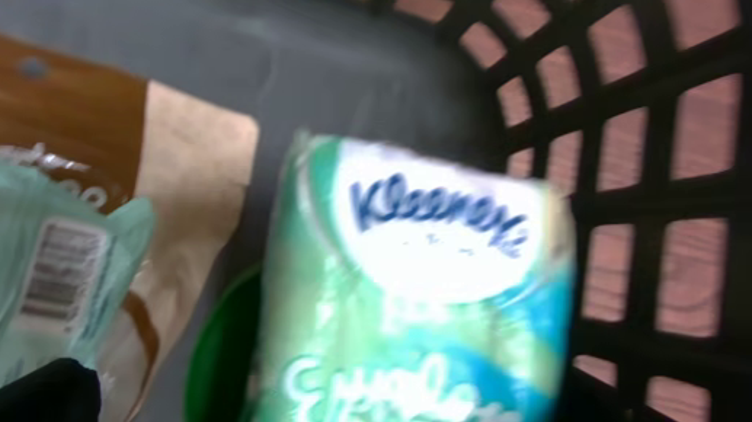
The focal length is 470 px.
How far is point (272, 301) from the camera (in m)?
0.078
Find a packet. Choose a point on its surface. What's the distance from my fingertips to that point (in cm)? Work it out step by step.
Where the fingertips would meet: at (312, 386), depth ≈ 9.5 cm
Packet: at (421, 262), depth ≈ 7.6 cm
Forward = object depth - fingertip depth = 7.6 - 9.5 = -1.9 cm
Right of the fingertips ≈ 1.8 cm
Down from the fingertips ≈ -2.7 cm
Distance = √(forward² + right² + down²) = √((-1.9)² + 1.8² + (-2.7)²) = 3.8 cm
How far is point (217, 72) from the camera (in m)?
0.188
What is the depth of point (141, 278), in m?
0.148
